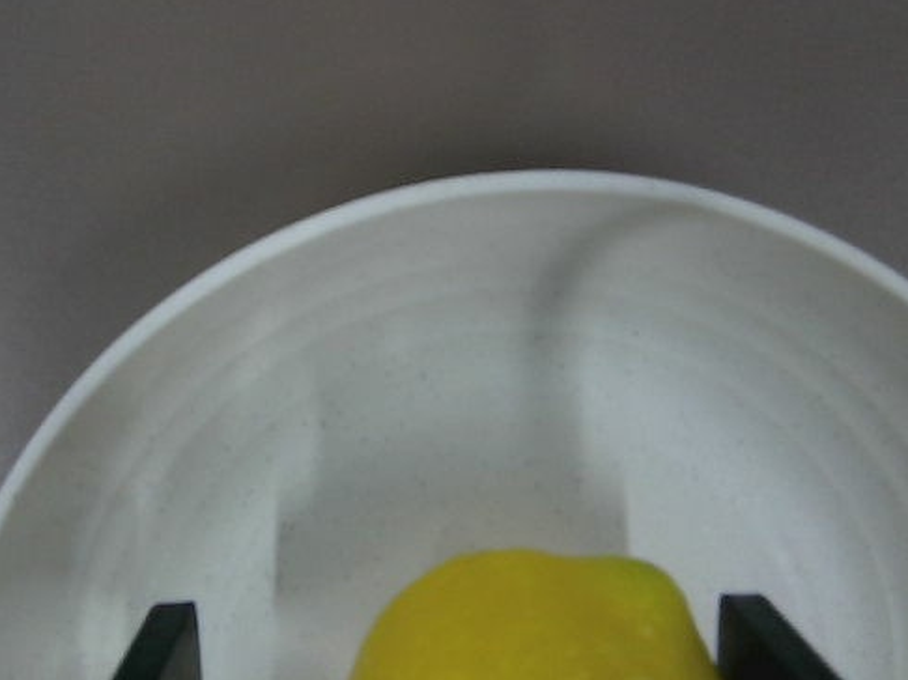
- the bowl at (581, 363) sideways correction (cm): right 2.4
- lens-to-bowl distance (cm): 16.0
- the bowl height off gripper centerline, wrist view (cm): up 4.7
